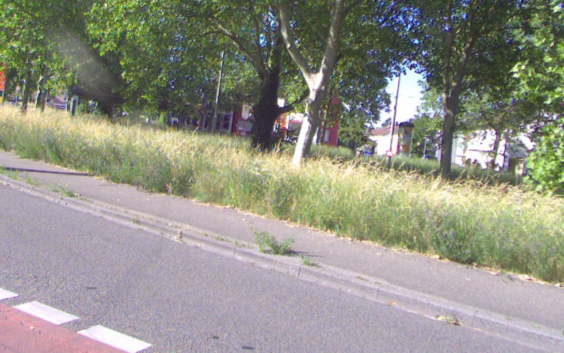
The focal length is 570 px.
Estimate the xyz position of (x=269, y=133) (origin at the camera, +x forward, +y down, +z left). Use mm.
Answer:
(31271, -2245, 735)

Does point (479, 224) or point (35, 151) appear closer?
point (479, 224)

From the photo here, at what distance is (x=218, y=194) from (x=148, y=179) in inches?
71.4

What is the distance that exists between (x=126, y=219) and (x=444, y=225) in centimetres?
484

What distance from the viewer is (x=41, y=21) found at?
2441 cm

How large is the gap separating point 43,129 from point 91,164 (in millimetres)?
4882

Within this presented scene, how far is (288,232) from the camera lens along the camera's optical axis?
9.29 m

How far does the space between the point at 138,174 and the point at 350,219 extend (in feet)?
16.9

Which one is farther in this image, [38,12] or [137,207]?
[38,12]

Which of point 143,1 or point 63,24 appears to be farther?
point 63,24

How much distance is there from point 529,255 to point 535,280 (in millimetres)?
342

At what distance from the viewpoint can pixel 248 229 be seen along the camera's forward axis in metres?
9.07

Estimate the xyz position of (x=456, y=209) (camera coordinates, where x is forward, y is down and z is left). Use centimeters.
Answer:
(930, 48, -265)

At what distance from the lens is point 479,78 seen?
3041 centimetres

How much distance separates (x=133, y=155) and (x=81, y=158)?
2.62 metres

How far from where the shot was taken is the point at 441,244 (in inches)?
347

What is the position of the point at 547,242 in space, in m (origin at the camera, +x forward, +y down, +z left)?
(8.44, 0.85, -3.59)

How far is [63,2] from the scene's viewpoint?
23.8 m

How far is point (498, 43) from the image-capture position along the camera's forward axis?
1333 inches

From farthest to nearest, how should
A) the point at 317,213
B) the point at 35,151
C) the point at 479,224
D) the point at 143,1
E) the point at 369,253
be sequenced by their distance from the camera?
the point at 143,1 > the point at 35,151 > the point at 317,213 > the point at 479,224 > the point at 369,253

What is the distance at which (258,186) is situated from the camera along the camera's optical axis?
11083mm

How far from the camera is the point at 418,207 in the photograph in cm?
930

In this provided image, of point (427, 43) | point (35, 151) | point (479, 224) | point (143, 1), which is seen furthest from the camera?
point (427, 43)
